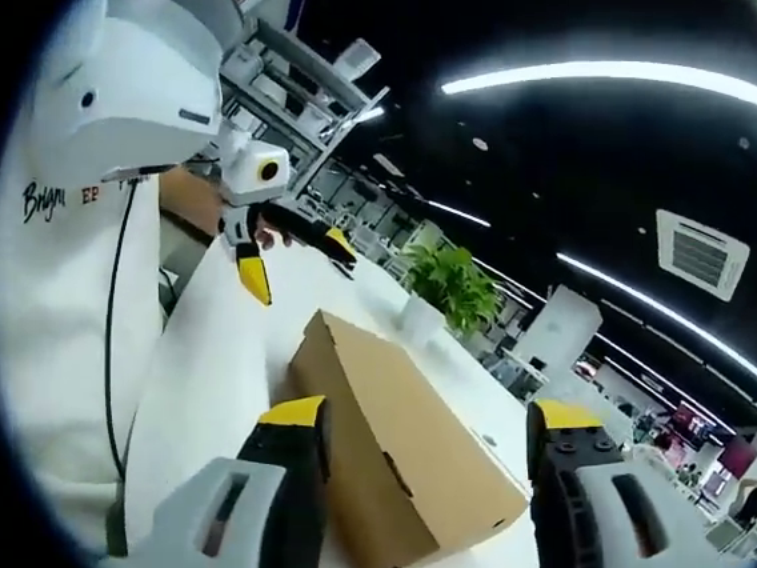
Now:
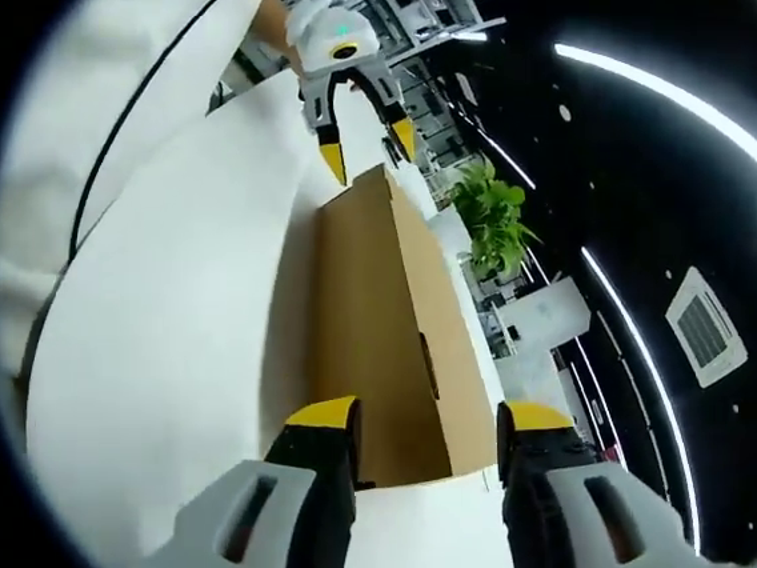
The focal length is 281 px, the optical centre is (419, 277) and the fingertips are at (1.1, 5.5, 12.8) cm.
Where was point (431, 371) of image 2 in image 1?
[399, 478]
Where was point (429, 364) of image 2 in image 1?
[397, 473]
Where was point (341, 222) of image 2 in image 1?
[308, 369]
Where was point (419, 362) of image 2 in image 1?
[388, 474]
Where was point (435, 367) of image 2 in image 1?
[401, 474]
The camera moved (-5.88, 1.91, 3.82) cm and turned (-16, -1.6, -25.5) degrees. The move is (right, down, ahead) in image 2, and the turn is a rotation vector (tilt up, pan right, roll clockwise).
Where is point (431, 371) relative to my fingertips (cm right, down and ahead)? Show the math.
In image 1: (399, 478)
Lens distortion: too large to triangulate
Depth ≈ 14.4 cm
Right of the camera ≈ 0.6 cm
Down from the camera ≈ 5.0 cm
Offset = (right, down, depth) − fingertips = (0.6, 5.0, 14.4) − (1.1, 5.5, 12.8) = (-0.5, -0.5, 1.6) cm
Between the fingers? no
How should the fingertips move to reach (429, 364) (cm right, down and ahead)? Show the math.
In image 1: (397, 473)
Lens distortion: too large to triangulate
Depth ≈ 14.6 cm
Right of the camera ≈ 0.6 cm
Down from the camera ≈ 4.7 cm
Offset = (right, down, depth) − fingertips = (0.6, 4.7, 14.6) − (1.1, 5.5, 12.8) = (-0.5, -0.8, 1.8) cm
Between the fingers? no
